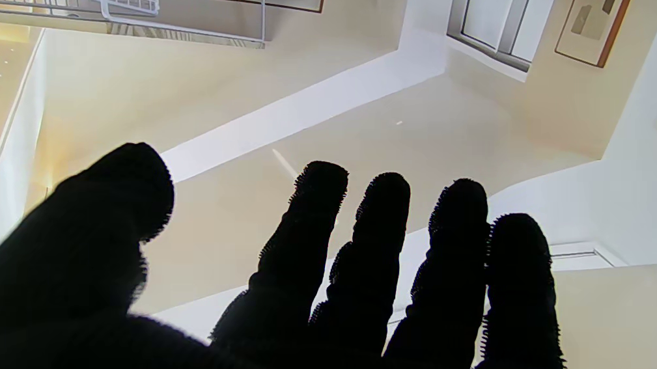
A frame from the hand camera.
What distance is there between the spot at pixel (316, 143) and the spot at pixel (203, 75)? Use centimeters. 19.0 centimeters.
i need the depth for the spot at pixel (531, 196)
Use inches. 19.7 inches.
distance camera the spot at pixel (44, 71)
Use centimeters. 59.6 centimeters.
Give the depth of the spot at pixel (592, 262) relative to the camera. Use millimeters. 490 millimeters.
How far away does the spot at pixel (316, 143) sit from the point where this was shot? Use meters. 0.501 meters.
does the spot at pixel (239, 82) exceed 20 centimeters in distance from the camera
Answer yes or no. Yes.
